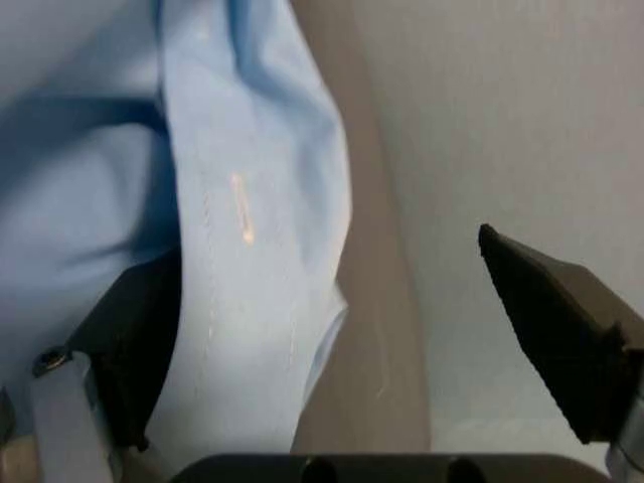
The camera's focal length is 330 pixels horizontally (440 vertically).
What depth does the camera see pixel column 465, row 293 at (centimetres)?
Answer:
45.9 cm
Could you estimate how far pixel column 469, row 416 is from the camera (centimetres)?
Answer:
46.9 cm
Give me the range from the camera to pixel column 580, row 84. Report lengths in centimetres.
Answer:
37.0 cm
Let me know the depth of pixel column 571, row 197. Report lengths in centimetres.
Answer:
38.9 cm
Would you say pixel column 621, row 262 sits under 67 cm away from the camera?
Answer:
Yes
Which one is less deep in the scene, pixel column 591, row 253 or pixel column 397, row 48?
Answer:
Pixel column 591, row 253
